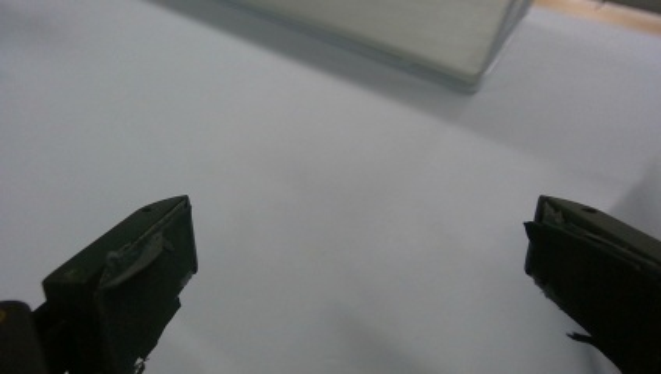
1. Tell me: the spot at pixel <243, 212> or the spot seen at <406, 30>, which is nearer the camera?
spot at pixel <243, 212>
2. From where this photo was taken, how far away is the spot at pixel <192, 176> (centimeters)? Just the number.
19.6
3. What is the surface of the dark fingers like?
Worn, with torn, peeling edges
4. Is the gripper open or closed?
The gripper is open, with its fingers wide apart.
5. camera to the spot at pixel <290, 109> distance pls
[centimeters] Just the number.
23.6
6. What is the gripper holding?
Nothing
